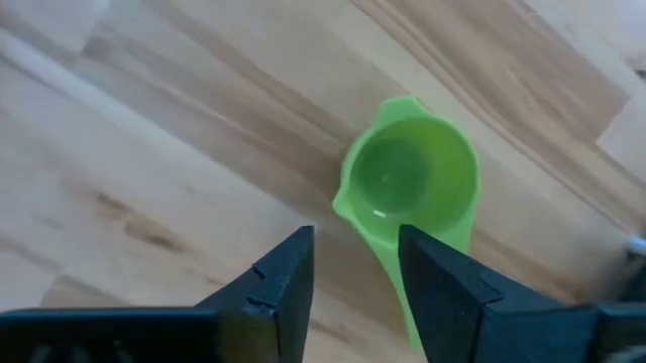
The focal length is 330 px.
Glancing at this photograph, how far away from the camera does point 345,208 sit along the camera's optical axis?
0.498 ft

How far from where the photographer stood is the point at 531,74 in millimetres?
185

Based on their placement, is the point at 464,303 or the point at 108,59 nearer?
the point at 464,303

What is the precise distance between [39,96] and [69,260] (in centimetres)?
8.3

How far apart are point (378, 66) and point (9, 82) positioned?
0.177 meters

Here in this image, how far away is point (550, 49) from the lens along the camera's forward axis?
18.4 cm

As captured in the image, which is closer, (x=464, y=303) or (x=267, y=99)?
(x=464, y=303)

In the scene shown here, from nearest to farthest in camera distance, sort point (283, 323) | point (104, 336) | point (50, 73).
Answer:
point (104, 336) < point (283, 323) < point (50, 73)

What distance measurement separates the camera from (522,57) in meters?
0.182

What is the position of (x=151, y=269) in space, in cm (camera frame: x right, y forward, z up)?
(-9.6, 17.5, -4.7)

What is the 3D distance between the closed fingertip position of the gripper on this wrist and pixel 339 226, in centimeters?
7.6

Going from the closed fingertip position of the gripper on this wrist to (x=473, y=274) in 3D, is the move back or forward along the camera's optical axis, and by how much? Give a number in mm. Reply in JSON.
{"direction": "back", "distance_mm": 38}

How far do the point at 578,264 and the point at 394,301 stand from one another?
0.126m

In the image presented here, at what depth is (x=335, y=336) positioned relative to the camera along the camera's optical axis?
0.197 metres

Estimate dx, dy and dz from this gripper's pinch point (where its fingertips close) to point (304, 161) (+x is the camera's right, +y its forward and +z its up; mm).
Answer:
(-24, 67, 29)

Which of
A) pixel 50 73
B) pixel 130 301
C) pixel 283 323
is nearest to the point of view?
pixel 283 323

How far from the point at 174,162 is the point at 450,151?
140 millimetres

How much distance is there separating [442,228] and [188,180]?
13.2 cm

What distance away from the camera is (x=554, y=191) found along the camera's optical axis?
7.87 inches

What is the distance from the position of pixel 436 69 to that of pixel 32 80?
20.0 centimetres

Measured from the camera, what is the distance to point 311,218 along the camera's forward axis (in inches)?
7.16

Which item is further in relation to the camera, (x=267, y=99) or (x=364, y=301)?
(x=364, y=301)

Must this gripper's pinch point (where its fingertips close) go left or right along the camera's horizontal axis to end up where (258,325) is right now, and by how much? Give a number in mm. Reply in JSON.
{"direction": "left", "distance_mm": 21}

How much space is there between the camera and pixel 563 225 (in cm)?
20.5

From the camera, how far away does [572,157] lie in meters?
0.198

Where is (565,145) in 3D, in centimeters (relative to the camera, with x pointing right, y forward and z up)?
(14.3, 19.6, 2.2)

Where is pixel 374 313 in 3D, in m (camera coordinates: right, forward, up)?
(0.028, 0.198, -0.079)
